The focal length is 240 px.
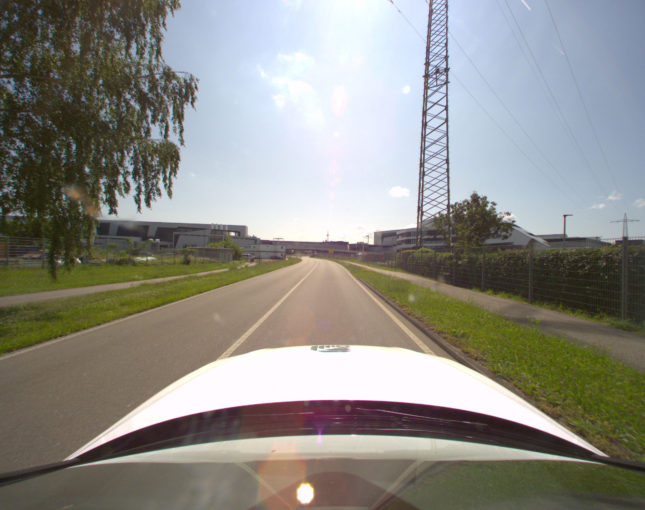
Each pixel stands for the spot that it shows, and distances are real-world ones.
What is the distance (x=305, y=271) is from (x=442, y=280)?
469 inches

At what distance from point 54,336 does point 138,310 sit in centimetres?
204

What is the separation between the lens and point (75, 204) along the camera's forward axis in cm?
840

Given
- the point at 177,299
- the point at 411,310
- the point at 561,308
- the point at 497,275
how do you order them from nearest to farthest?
the point at 411,310 < the point at 561,308 < the point at 177,299 < the point at 497,275

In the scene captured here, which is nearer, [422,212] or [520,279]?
[520,279]

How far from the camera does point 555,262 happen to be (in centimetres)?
765

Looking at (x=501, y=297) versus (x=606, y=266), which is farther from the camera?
(x=501, y=297)

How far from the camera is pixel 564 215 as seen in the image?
740 inches

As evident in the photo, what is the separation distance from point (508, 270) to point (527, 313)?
13.1 ft

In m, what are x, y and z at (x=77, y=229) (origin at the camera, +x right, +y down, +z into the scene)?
(-8.95, -0.84, 8.64)

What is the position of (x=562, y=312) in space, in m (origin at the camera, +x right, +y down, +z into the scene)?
(6.39, 1.58, 6.55)

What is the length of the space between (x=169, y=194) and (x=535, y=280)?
14126 millimetres

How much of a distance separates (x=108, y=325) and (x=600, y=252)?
12.3 metres

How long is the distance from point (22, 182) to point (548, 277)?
1678 centimetres

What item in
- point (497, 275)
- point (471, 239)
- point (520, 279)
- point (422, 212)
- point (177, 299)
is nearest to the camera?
point (177, 299)

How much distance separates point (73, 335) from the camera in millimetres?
4681

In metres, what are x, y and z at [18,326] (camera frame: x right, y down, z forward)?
(-6.12, 1.42, 4.78)

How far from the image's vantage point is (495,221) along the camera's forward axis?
14.3 m

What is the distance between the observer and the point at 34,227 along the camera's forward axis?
7.42m

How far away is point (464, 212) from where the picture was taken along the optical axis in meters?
15.0

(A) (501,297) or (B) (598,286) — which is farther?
(A) (501,297)

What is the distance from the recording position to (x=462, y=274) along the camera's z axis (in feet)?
43.0

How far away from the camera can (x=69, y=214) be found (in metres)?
8.35
